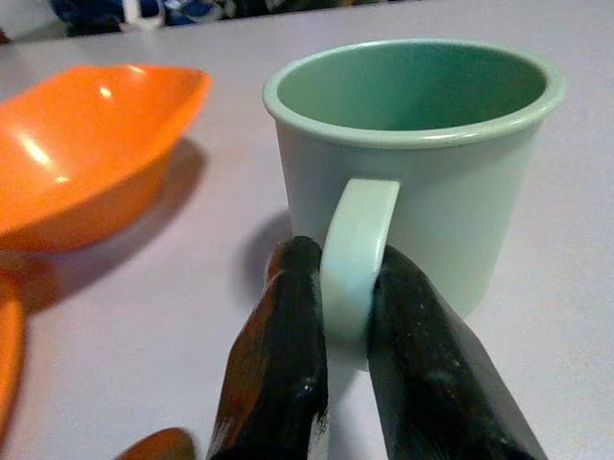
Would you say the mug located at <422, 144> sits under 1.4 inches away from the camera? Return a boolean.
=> false
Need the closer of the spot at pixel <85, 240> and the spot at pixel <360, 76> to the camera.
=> the spot at pixel <360, 76>
